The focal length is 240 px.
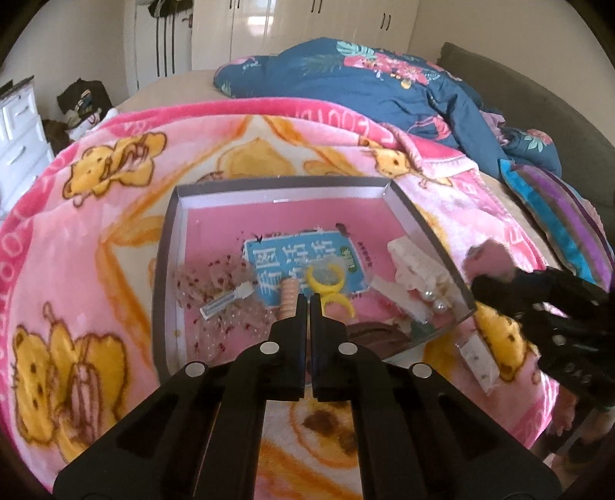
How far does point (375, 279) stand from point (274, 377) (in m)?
0.198

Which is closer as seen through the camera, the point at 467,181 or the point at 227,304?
the point at 227,304

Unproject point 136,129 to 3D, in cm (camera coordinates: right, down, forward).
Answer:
(-37.6, -25.4, 37.5)

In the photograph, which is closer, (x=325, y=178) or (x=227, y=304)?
(x=227, y=304)

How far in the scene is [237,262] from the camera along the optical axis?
0.675 feet

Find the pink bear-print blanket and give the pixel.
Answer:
(96, 250)

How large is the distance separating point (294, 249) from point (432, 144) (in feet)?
1.473

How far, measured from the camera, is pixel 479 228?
1.130 feet

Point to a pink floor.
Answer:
(285, 219)

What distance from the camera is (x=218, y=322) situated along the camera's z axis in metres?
0.170

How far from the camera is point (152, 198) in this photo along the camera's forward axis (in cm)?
27.6

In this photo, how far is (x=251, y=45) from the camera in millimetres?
1677

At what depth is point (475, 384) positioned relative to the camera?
17.5 centimetres

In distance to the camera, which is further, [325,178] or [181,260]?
[325,178]

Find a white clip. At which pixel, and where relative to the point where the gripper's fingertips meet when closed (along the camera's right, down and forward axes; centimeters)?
[221,303], offset (-6.7, 1.2, 4.4)

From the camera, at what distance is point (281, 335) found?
0.298ft

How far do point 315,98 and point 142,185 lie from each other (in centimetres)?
38.9

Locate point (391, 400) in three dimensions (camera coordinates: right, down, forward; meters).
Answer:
(0.024, 0.044, 0.054)

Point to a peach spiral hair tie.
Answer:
[288,294]

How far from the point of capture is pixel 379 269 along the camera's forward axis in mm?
261

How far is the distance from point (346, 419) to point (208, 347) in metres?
0.126
